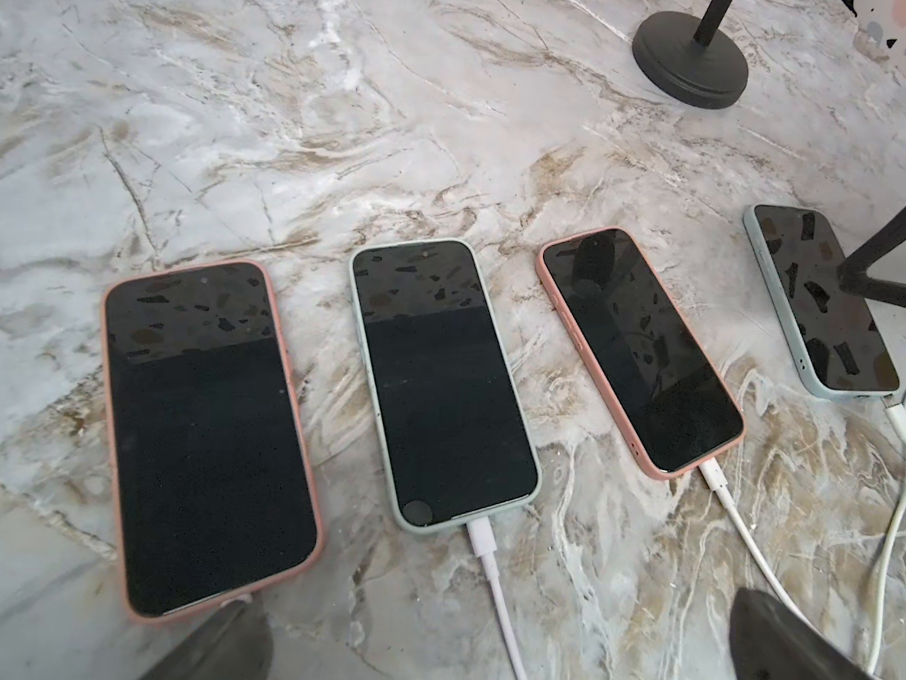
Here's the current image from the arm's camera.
how far to the green-cased phone from the fingertips

about 15.6cm

